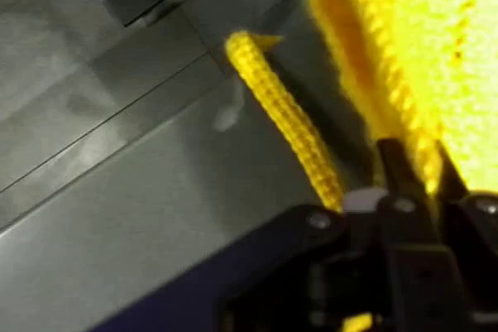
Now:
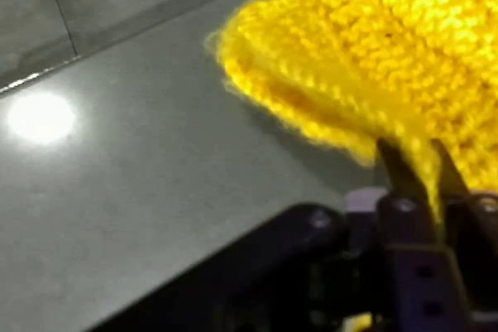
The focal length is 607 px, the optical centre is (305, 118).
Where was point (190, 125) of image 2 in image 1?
out of view
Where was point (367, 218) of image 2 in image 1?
on the gripper
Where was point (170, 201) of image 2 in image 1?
out of view
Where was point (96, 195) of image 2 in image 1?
out of view
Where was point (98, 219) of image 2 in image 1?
out of view
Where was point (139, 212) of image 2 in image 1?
out of view
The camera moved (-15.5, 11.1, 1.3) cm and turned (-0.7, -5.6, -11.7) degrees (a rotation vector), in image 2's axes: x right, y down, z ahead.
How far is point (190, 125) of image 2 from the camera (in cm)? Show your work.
Same point in image 1: out of view, so can't triangulate
Depth by eye ≈ 29.2 cm
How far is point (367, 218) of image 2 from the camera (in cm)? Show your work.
Same point in image 1: it moves with the camera, so can't triangulate
Depth by eye ≈ 13.1 cm
